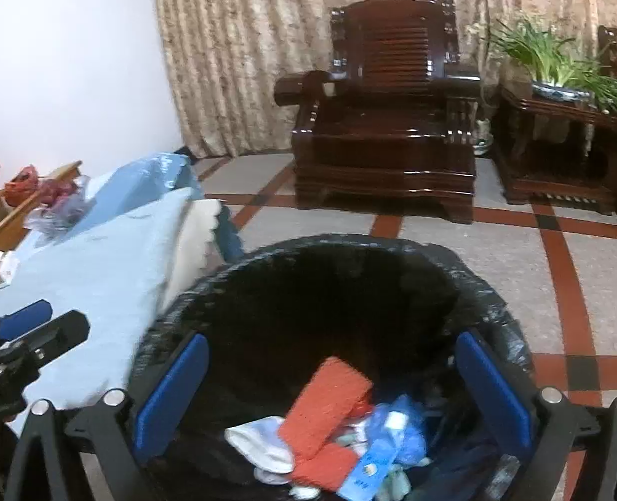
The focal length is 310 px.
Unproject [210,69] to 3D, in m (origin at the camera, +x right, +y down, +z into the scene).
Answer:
(-0.800, -1.413, 2.035)

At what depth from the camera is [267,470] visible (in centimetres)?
30.0

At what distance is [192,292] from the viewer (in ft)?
1.031

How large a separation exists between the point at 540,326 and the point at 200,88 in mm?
2684

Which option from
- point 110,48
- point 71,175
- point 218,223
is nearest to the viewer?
point 218,223

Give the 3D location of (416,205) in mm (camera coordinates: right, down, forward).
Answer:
(489, -206, 1321)

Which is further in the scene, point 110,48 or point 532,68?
point 110,48

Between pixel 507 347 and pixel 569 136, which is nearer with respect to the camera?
pixel 507 347

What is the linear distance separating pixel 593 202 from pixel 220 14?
2.705 meters

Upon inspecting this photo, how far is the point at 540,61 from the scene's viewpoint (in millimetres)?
850

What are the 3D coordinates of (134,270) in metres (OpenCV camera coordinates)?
(-0.269, 0.032, 0.418)

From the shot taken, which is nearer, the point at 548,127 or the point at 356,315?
the point at 356,315

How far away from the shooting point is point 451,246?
42.01 inches

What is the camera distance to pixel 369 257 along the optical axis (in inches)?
12.57

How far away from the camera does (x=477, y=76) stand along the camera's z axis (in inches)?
32.06

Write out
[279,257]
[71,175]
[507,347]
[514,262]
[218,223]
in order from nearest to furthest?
[507,347], [279,257], [218,223], [514,262], [71,175]

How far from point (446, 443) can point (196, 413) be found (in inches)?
10.60

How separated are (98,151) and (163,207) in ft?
6.261

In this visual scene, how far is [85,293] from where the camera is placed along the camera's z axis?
1.333ft

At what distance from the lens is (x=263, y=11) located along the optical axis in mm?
1650

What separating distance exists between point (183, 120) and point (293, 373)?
266.2 cm

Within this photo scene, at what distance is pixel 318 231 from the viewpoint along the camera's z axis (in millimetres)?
1314

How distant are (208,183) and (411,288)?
2028 millimetres
